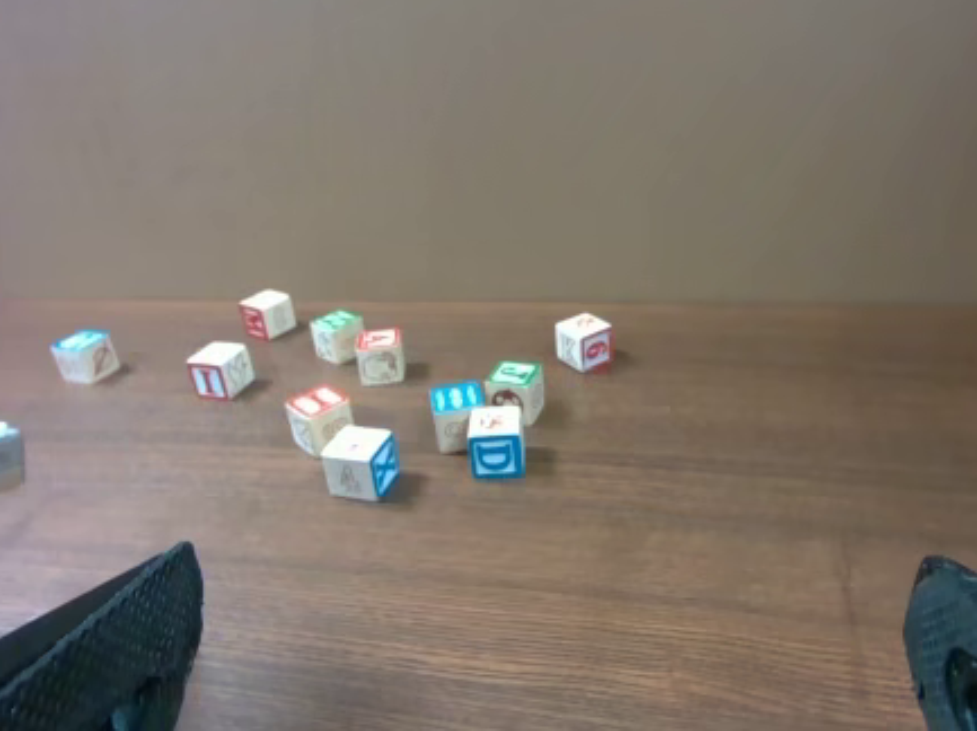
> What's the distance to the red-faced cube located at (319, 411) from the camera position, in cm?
43.7 centimetres
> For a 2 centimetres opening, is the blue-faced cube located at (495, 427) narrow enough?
no
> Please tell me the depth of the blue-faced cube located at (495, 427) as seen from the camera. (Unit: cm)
41.0 centimetres
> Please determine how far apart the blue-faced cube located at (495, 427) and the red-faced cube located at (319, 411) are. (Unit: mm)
111 millimetres
